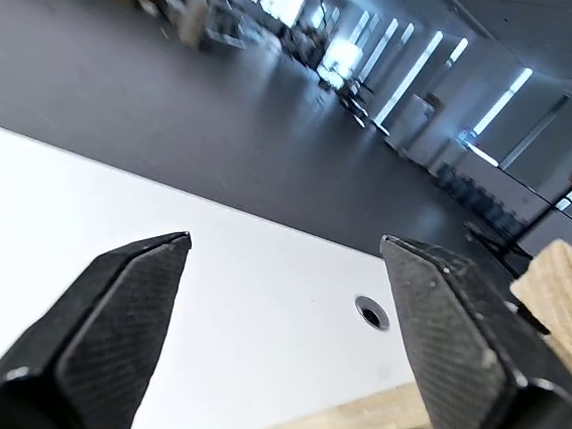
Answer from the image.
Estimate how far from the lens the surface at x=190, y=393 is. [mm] 230 mm
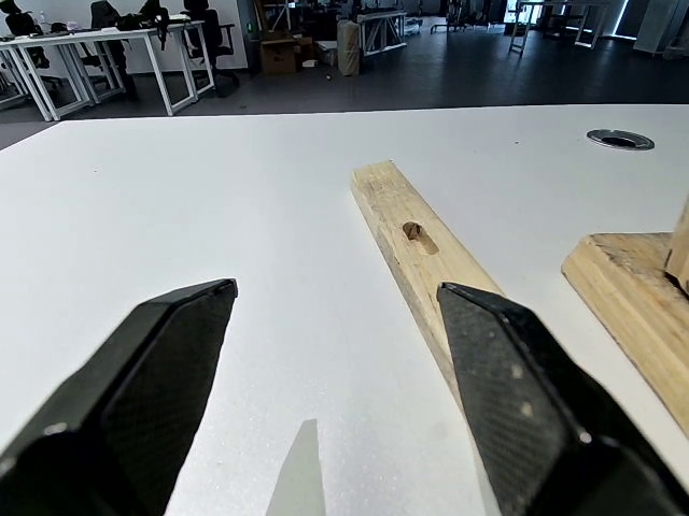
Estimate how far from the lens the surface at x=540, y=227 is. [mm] 218 mm
